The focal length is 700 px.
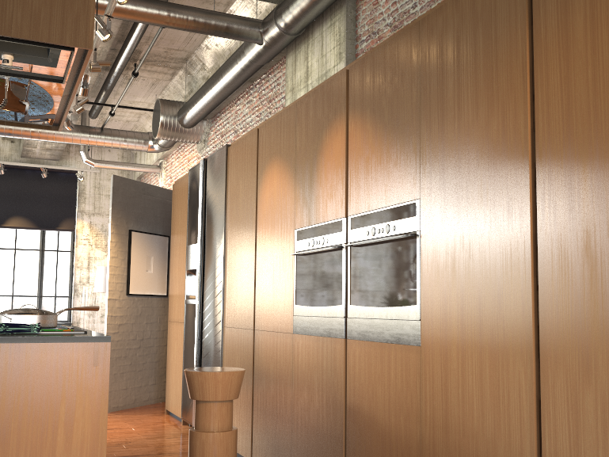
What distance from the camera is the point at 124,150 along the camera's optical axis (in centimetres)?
1683

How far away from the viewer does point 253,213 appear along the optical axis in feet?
20.8

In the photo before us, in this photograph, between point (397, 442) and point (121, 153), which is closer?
point (397, 442)

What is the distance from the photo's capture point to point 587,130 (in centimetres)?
274

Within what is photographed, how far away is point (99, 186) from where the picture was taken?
1652 cm

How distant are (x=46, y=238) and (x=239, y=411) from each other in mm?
11111

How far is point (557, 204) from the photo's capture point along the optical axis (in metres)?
2.86

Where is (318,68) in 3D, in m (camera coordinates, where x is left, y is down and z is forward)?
(-0.15, -1.63, 7.16)

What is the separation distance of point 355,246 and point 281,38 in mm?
3606

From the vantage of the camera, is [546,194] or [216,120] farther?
[216,120]

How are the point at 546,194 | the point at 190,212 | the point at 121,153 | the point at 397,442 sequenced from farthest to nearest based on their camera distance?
1. the point at 121,153
2. the point at 190,212
3. the point at 397,442
4. the point at 546,194

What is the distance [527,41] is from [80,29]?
1.97m

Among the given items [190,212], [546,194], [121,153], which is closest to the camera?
[546,194]

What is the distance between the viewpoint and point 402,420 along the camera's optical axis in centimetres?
384

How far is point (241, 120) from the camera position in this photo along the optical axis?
976 cm

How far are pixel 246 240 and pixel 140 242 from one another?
382 centimetres

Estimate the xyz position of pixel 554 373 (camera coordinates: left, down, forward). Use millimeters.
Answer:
(-1014, 587, 2819)

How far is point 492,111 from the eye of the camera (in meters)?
3.29

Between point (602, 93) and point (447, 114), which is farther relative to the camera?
point (447, 114)

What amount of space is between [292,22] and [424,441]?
4693 millimetres

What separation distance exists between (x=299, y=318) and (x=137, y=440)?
3.05 metres

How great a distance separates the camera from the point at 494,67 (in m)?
3.29

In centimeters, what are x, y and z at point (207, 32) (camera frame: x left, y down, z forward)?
(101, -205, 739)
